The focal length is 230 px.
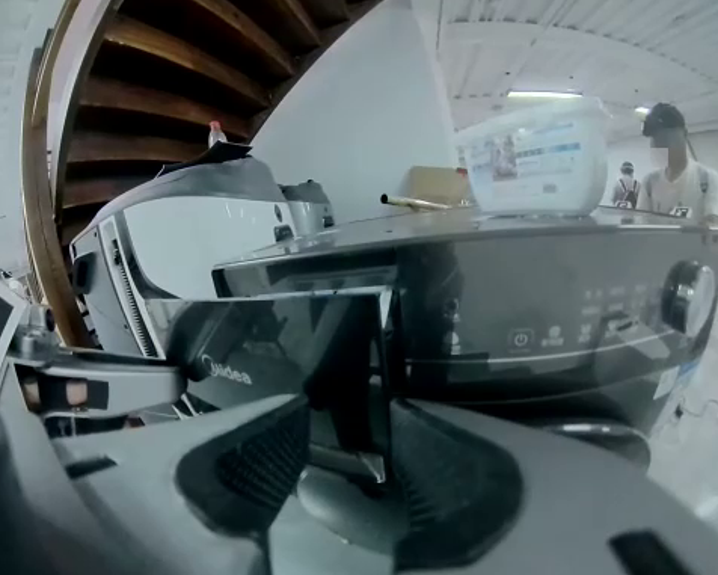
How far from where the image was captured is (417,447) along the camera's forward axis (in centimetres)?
7.8

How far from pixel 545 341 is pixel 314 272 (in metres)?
0.19

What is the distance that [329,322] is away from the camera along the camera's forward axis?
0.311ft

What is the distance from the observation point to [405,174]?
141.0cm

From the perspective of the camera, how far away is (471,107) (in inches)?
108.01

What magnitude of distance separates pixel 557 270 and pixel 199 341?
23.5 centimetres

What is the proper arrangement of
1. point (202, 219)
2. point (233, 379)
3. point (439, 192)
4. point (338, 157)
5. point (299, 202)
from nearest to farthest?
1. point (233, 379)
2. point (202, 219)
3. point (299, 202)
4. point (439, 192)
5. point (338, 157)

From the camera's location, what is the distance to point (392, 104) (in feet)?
4.09

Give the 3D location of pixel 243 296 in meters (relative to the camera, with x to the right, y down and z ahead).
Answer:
(-0.124, 0.010, 0.229)

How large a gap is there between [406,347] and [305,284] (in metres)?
0.10

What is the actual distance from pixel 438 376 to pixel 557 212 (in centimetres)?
17.8

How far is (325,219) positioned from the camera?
47.36 inches

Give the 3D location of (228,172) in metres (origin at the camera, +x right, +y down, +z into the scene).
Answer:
(-0.291, -0.259, 0.438)

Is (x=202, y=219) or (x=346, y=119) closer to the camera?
(x=202, y=219)

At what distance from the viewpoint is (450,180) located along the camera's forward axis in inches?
48.35

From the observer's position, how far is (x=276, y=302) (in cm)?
10.1

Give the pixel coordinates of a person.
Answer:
[671, 177]

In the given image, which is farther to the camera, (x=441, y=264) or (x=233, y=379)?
(x=441, y=264)
